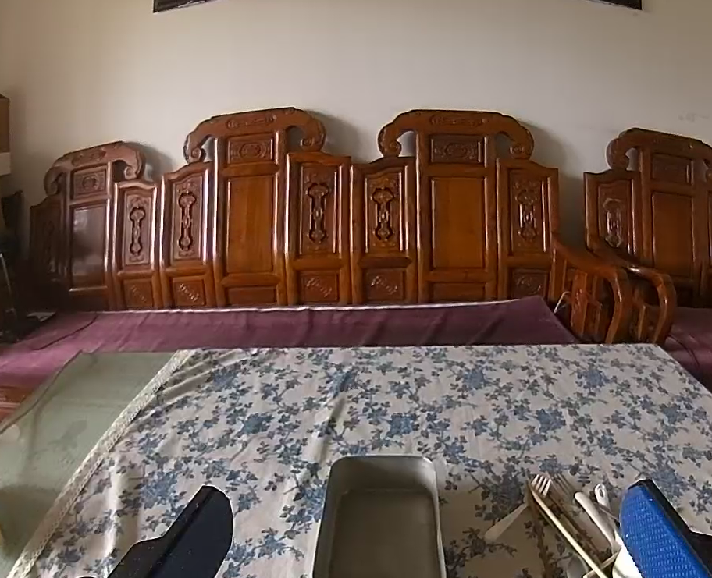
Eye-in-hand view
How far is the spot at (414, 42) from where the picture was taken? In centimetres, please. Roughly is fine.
151cm
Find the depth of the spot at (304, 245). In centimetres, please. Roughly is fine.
162cm
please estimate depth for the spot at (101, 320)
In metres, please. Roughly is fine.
1.59m
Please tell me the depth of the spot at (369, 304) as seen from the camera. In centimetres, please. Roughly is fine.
159cm
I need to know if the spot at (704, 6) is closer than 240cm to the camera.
yes
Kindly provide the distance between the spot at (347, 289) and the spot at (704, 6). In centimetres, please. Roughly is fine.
183cm
